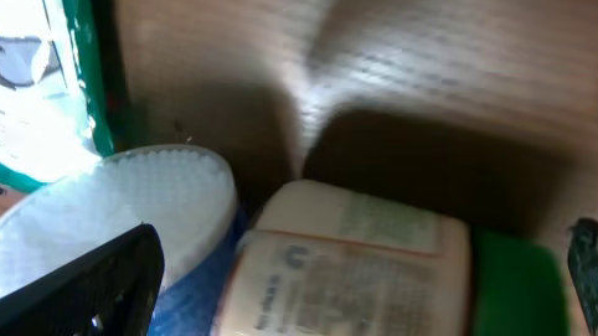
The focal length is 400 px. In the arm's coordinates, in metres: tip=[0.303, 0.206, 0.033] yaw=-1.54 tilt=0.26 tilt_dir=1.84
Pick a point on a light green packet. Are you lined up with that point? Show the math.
Light green packet: pixel (37, 135)
Where the gripper would land: (364, 239)
Error right in the image ≈ -0.136 m
Error up in the image ≈ -0.006 m (as if seen from straight overhead; perspective puts the point's pixel above the landing spot)
Image right, in the arm's axes = (cos(yaw), sin(yaw)) = (cos(-1.54), sin(-1.54)) = (0.031, -1.000)
Image up, in the arm's axes = (-sin(yaw), cos(yaw)) = (1.000, 0.031)
Move = error right · image right + error up · image up = -0.136 · (0.031, -1.000) + (-0.006) · (1.000, 0.031) = (-0.010, 0.136) m
Target = tip + move = (0.303, 0.206) + (-0.010, 0.136) = (0.293, 0.342) m
Length of the move = √((-0.010)² + 0.136²) = 0.136 m
Lined up (within 0.02 m)? 0.136 ≥ 0.02, so no
